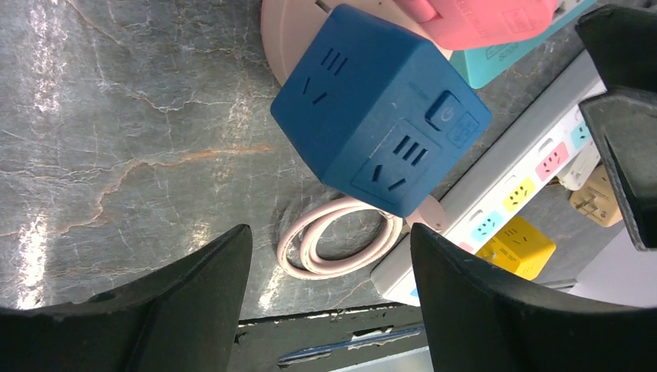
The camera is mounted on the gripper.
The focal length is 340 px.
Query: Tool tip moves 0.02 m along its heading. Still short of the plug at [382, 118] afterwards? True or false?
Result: false
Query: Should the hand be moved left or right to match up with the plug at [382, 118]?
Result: right
